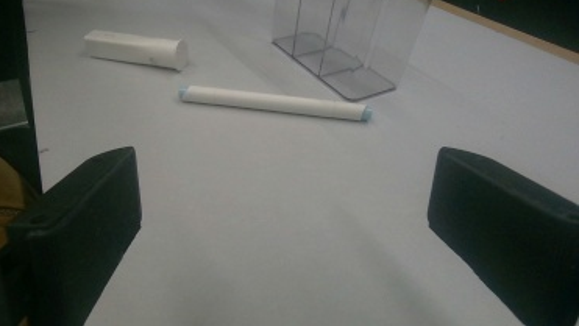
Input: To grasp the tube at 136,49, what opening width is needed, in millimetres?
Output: Approximately 24 millimetres.
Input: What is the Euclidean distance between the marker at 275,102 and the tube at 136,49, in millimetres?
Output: Approximately 130 millimetres.
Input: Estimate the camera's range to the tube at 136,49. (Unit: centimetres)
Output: Approximately 28.8 centimetres.
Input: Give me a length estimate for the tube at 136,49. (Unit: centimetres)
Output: Approximately 9.2 centimetres.
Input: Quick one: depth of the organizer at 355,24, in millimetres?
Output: Approximately 244 millimetres.
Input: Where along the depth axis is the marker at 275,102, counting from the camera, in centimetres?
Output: Approximately 25.4 centimetres.
